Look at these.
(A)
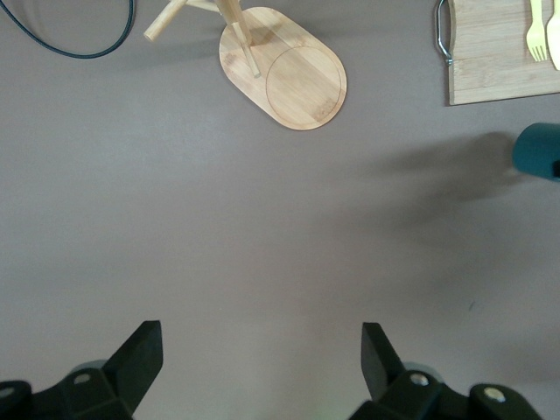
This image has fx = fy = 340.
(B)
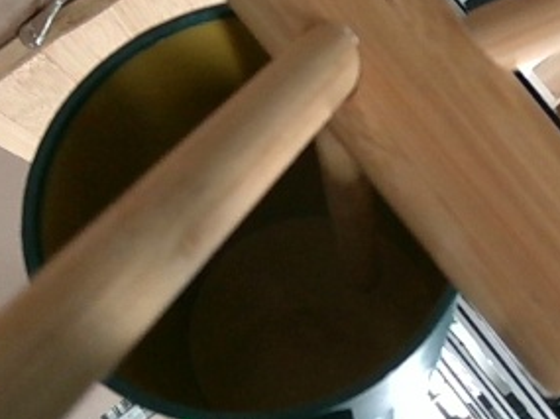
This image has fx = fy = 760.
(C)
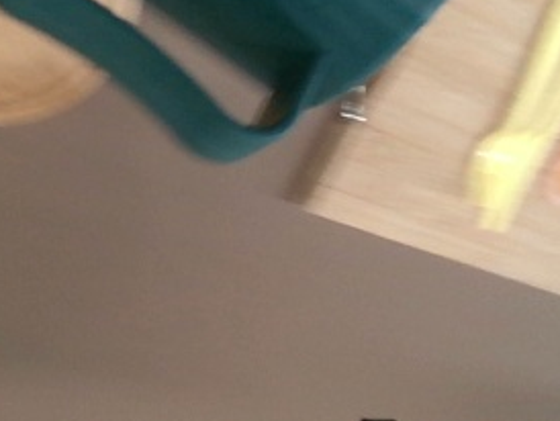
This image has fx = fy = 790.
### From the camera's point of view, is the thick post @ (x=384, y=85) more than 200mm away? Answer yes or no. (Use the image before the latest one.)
no

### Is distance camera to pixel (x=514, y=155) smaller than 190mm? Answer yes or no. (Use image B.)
yes

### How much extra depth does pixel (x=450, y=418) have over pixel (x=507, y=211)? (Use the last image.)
around 117mm

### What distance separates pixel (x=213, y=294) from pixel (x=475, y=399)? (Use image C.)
around 313mm

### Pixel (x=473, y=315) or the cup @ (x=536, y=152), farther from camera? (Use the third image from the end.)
pixel (x=473, y=315)

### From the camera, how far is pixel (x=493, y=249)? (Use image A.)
around 597mm

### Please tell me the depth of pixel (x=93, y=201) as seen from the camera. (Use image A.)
around 597mm

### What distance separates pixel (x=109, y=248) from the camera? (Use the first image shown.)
around 614mm

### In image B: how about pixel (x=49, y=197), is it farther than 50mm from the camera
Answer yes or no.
yes

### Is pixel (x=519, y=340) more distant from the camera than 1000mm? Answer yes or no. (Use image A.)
no

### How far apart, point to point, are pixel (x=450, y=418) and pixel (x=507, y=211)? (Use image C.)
around 215mm

